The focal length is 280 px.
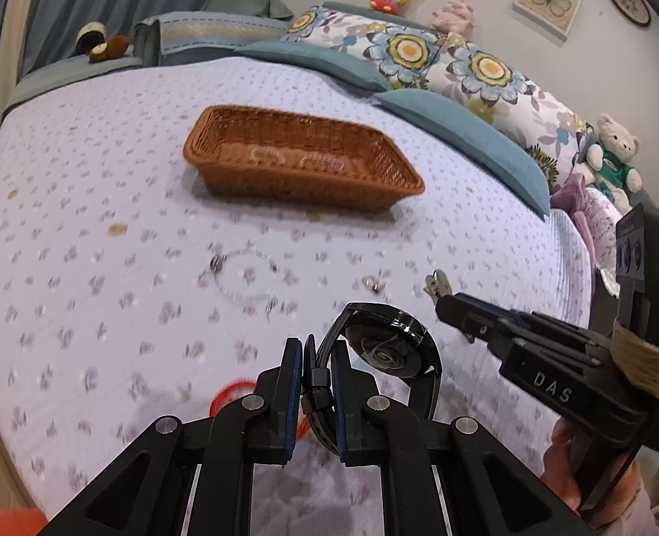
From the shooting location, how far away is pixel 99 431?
0.353ft

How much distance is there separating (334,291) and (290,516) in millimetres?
188

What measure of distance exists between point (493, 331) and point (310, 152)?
37.7 centimetres

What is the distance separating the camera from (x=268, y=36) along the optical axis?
993 mm

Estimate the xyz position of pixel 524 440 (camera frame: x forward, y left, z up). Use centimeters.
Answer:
(19.0, -19.3, -16.6)

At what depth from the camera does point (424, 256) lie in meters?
0.334

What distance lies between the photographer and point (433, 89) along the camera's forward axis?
84.6cm

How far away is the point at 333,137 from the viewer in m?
0.425

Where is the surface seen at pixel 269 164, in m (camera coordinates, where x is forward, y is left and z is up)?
(0.265, 0.058, 0.103)

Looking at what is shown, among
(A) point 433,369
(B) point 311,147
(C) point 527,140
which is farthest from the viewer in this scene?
(C) point 527,140

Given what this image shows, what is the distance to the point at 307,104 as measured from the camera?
67.5 centimetres

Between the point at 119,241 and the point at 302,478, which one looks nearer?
the point at 302,478

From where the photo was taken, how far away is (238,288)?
0.729ft

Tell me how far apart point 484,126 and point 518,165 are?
167 millimetres

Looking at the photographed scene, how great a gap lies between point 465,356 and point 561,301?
1.219 feet

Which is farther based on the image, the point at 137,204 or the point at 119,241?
the point at 137,204

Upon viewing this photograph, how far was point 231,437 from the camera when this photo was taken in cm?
6.2

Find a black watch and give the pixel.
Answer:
(387, 350)
